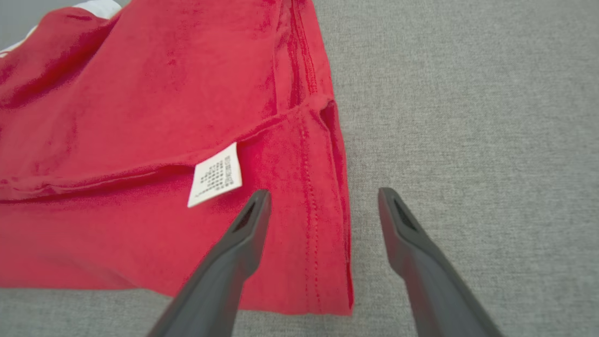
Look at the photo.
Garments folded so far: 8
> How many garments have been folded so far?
So far, 8 garments have been folded.
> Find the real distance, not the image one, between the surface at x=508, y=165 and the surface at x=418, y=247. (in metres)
0.10 m
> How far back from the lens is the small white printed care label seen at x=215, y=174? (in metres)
0.14 m
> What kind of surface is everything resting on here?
It is a flat grey surface with a woven, fabric-like texture.
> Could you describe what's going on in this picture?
A red piece of fabric, partly folded over itself, lies across the left side of a grey textured surface. A small white printed piece sticks out from a fold, and two dark gripper fingers reach in from the bottom edge. The right side of the surface is empty.
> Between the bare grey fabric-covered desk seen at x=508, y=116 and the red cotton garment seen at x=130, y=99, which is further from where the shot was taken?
the red cotton garment
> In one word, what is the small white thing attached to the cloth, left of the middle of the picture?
Label
